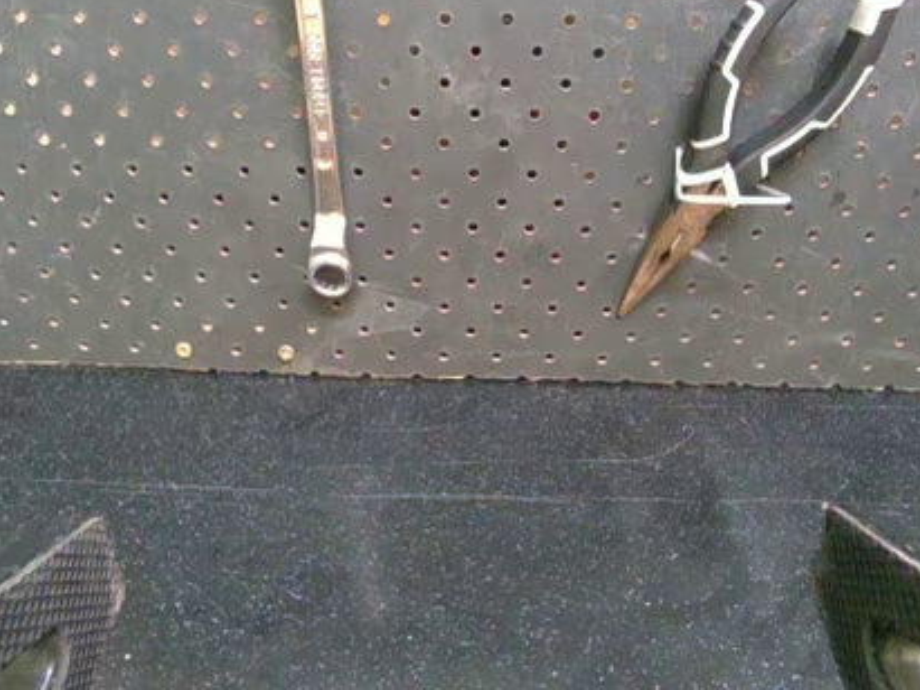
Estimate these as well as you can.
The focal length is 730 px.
Q: What's the lateral misalignment of the slim bright-metal wrench seen at x=332, y=272 relative to the jaws (millimetres)? A rough figure will do.
A: Approximately 70mm to the left.
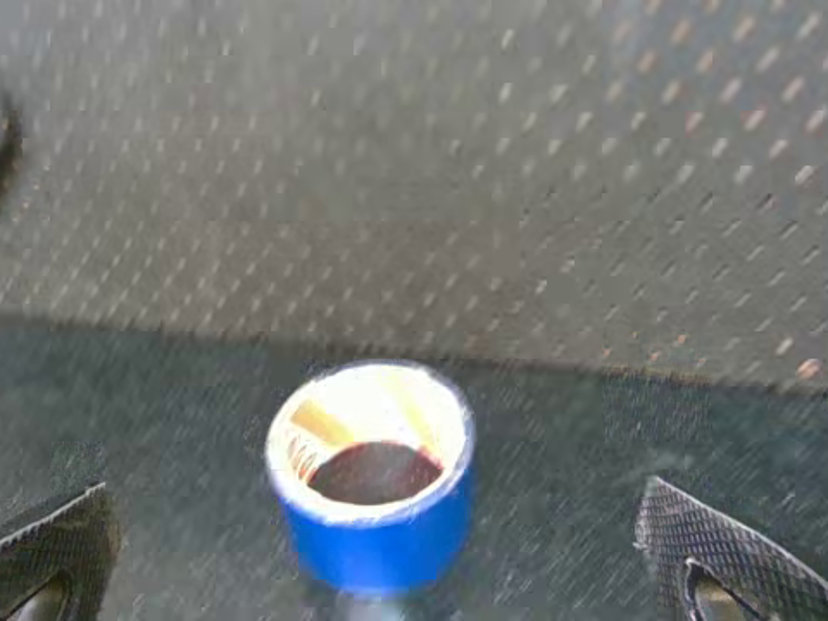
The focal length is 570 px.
Q: What's the lateral misalignment of the pegboard seen at x=594, y=181 relative to the jaws (millimetres)? A rough figure will do.
A: Approximately 109mm to the right.
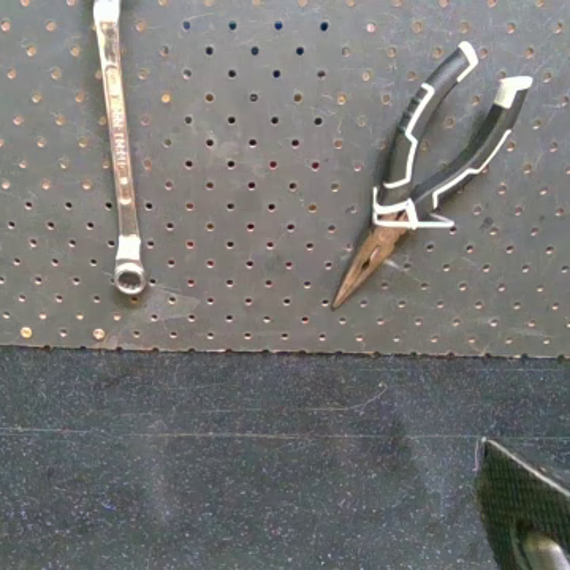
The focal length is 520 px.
Q: What's the lateral misalignment of the pliers seen at x=406, y=205 relative to the jaws (millimetres)? A rough figure will do.
A: Approximately 97mm to the right.
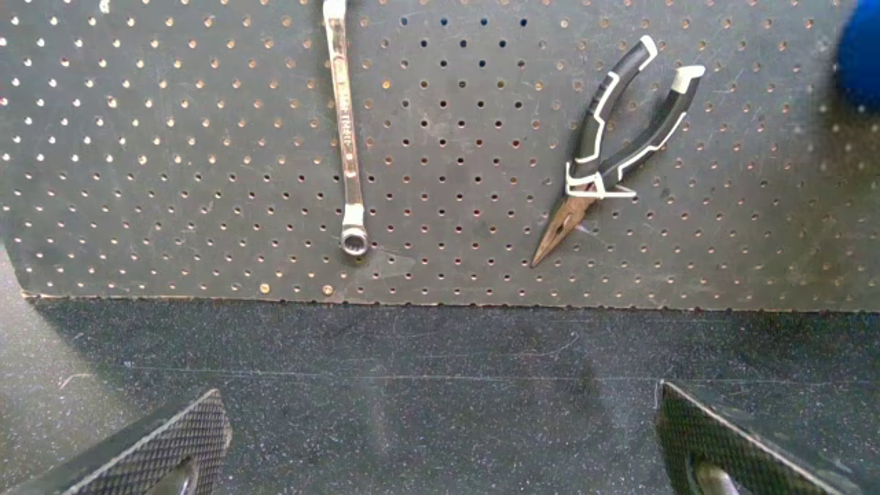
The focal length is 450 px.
Q: What's the lateral misalignment of the pliers seen at x=600, y=172 relative to the jaws (millimetres)? A rough figure will do.
A: Approximately 102mm to the right.
